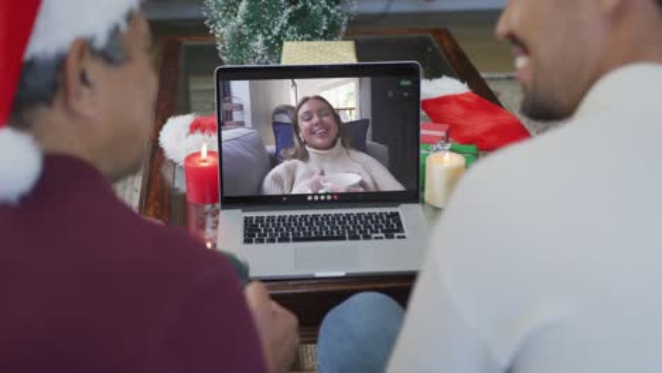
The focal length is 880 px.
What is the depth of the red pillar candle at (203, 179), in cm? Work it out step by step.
Edge pixels: (203, 145), (203, 204)
True size ~ 9.9 cm
Apparent size = 204 - 145 = 59 px
Depth = focal length * true size / apparent size = 880 * 9.9 / 59 = 147.7 cm
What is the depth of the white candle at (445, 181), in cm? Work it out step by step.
Edge pixels: (440, 150), (440, 208)
True size ~ 9.6 cm
Apparent size = 208 - 150 = 58 px
Depth = focal length * true size / apparent size = 880 * 9.6 / 58 = 145.7 cm
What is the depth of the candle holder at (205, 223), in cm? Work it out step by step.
Edge pixels: (208, 203), (208, 247)
True size ~ 7.2 cm
Apparent size = 247 - 203 = 44 px
Depth = focal length * true size / apparent size = 880 * 7.2 / 44 = 144.0 cm
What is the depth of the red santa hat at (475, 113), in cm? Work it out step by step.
Edge pixels: (422, 78), (520, 140)
True size ~ 23.6 cm
Apparent size = sqrt((520 - 422)**2 + (140 - 78)**2) = 116 px
Depth = focal length * true size / apparent size = 880 * 23.6 / 116 = 179.0 cm
